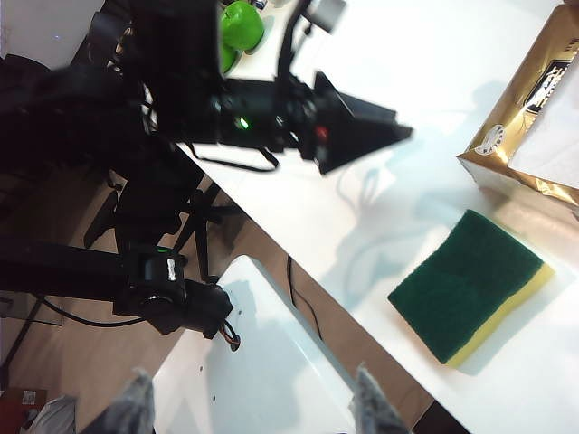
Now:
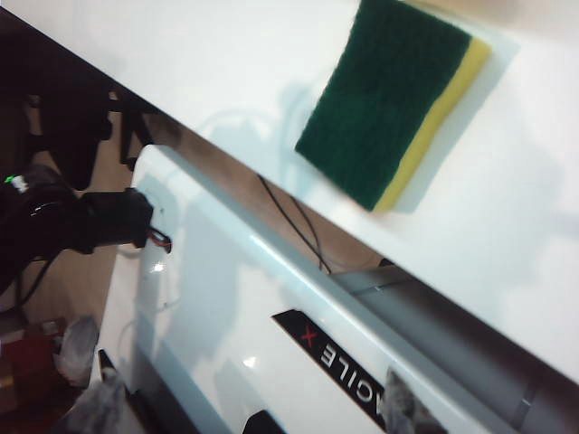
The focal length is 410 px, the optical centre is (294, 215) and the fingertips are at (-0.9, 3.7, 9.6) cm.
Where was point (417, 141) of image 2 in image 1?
[490, 321]
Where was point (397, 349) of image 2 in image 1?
out of view
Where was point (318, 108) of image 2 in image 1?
[414, 274]
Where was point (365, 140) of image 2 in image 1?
[448, 308]
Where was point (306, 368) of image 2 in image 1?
out of view
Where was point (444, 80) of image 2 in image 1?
[519, 284]
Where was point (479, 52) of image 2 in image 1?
[546, 273]
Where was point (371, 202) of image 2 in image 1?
[445, 356]
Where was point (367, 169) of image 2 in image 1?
[447, 330]
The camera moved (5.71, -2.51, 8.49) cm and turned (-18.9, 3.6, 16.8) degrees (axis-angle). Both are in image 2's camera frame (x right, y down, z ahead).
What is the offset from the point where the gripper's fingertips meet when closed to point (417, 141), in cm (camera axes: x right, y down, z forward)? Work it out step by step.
Same point in image 1: (490, 321)
Lens distortion: small
Without the rotation = (490, 321) rotated by (18.9, -3.6, -16.8) degrees = (460, 129)
Shift in x = 460 - 417 = 43 px
Pixels from centre = 460 - 294 = 166 px
Depth = (focal length · move right - pixels from centre · move ahead) / shift = (410 · 5.71 - 166 · 8.49) / 43 = (2341.1 - 1409.34) / 43 = 931.76 / 43 = 21.7 cm
Right of the camera = (x - centre x) · depth / focal length = (417 - 294) · 21.7 / 410 = 6.5 cm
Down from the camera = (y - centre y) · depth / focal length = (141 - 215) · 21.7 / 410 = -3.9 cm
From the fingertips = (right, down, depth) - fingertips = (6.5, -3.9, 21.7) - (-0.9, 3.7, 9.6) = (7.4, -7.6, 12.1) cm
Between the fingers? no
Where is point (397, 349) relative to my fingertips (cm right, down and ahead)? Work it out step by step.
Same point in image 1: out of view, so can't triangulate
Depth ≈ 28.1 cm
Right of the camera = (x - centre x) · depth / focal length = (397 - 294) · 28.1 / 410 = 7.1 cm
Down from the camera = (y - centre y) · depth / focal length = (349 - 215) · 28.1 / 410 = 9.2 cm
From the fingertips = (right, down, depth) - fingertips = (7.1, 9.2, 28.1) - (-0.9, 3.7, 9.6) = (8.0, 5.5, 18.5) cm
Between the fingers? no
